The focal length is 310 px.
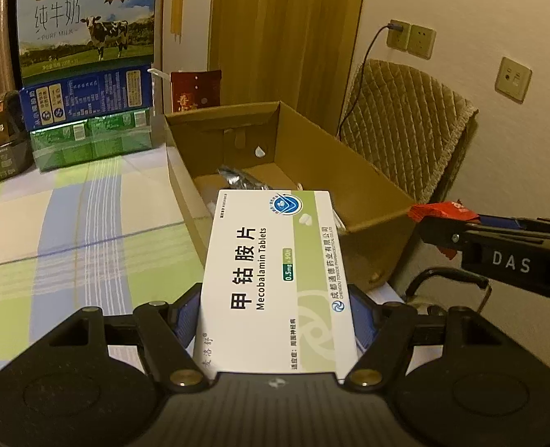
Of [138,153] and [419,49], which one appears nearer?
[138,153]

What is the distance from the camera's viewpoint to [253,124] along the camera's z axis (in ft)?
1.722

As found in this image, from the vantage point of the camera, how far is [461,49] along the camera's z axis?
586 millimetres

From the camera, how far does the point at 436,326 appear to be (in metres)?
0.084

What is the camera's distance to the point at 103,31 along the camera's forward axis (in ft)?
1.341

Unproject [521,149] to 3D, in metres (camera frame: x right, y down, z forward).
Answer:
(0.580, -0.170, 0.535)

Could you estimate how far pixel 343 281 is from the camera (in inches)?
5.64

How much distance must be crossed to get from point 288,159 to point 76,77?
0.440 metres

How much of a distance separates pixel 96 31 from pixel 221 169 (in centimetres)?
35.6

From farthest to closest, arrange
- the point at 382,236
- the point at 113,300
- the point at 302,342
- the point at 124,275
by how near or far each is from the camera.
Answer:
the point at 124,275
the point at 113,300
the point at 382,236
the point at 302,342

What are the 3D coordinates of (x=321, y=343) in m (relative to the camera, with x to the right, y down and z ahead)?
(0.019, 0.050, 0.121)

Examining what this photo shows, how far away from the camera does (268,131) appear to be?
54.9 cm

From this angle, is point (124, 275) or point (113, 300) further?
point (124, 275)

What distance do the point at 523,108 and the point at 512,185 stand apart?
193 millimetres

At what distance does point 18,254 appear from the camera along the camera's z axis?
0.351 metres

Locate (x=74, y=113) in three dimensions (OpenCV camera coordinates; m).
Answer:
(-0.394, -0.213, 0.481)

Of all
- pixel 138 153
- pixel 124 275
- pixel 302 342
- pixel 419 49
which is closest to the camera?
pixel 302 342

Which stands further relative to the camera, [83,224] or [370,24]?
[370,24]

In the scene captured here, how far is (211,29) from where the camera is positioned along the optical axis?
2.211 feet

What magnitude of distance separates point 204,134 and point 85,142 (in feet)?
0.871

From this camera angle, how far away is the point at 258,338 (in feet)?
0.403

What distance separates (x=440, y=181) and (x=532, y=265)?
29.15 inches

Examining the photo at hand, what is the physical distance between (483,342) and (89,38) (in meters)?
0.634
